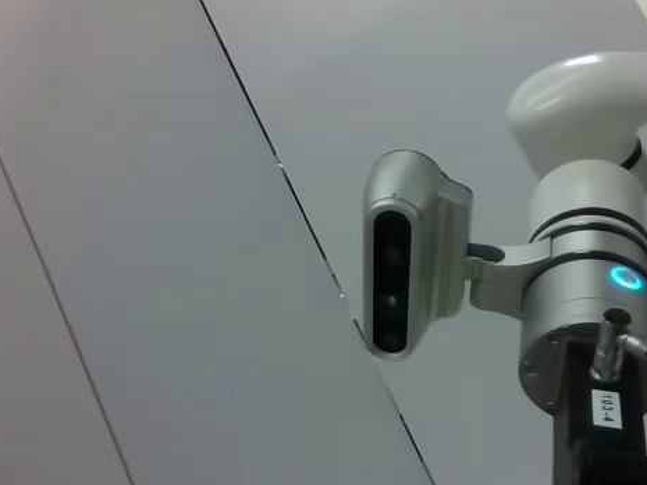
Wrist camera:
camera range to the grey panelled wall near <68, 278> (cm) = 66
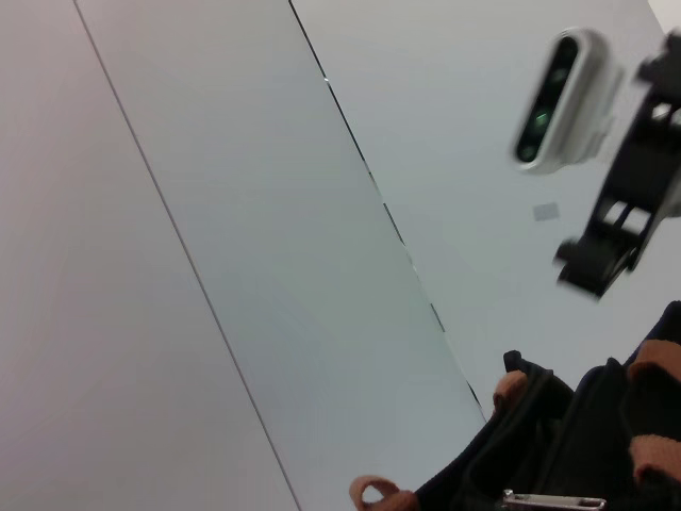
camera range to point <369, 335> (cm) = 82
